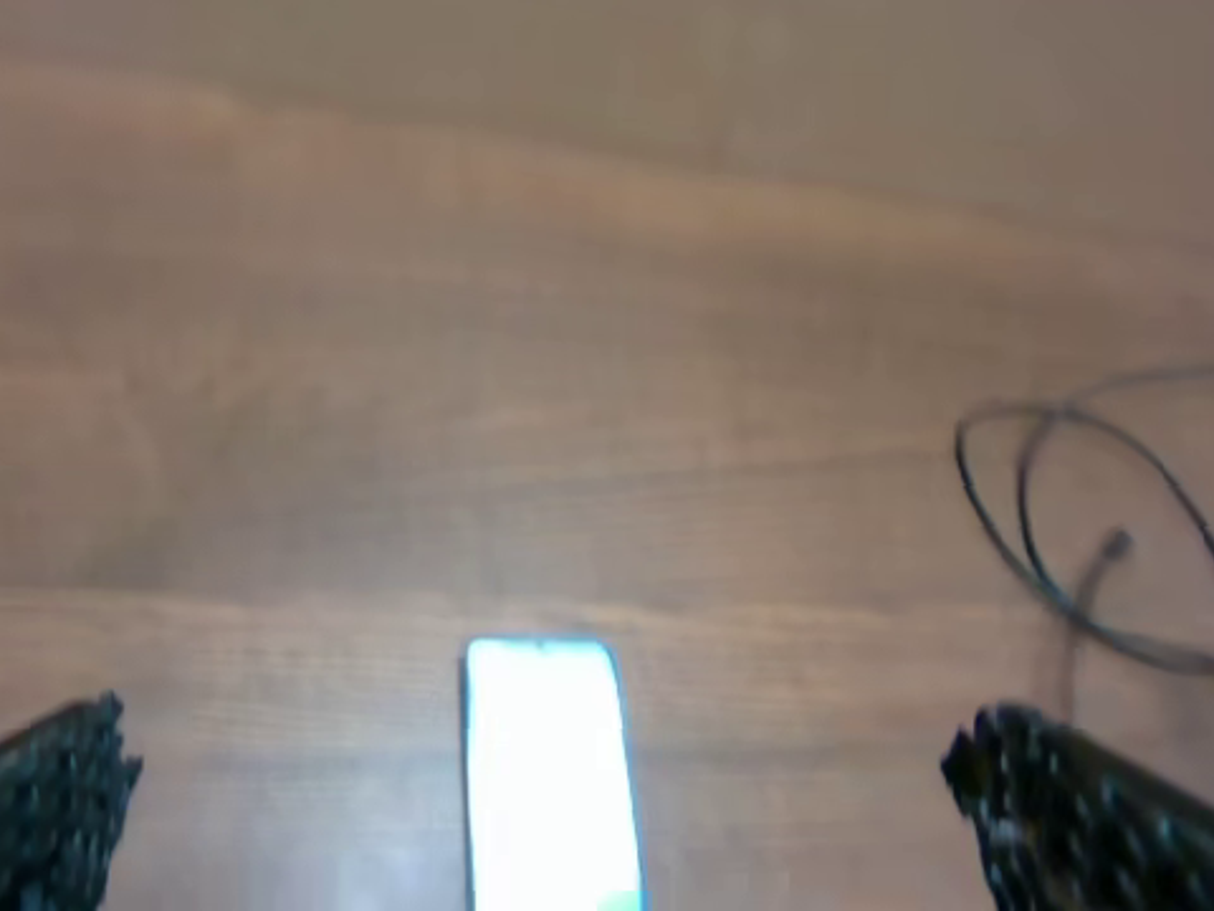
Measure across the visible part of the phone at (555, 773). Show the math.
Physical size: about 7.5 cm
Endpoints: (465, 776), (627, 772)
Size in the image = sqrt((627 - 465)^2 + (776 - 772)^2) = 162 px
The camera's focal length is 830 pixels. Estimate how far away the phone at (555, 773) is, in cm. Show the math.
Depth = focal length * physical size / size in the image = 830 * 7.5 / 162 = 38.4 cm
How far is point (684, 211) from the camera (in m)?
0.610
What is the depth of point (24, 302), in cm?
43.4
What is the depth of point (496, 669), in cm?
39.3
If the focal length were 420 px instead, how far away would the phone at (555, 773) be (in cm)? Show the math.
Depth = focal length * physical size / size in the image = 420 * 7.5 / 162 = 19.4 cm
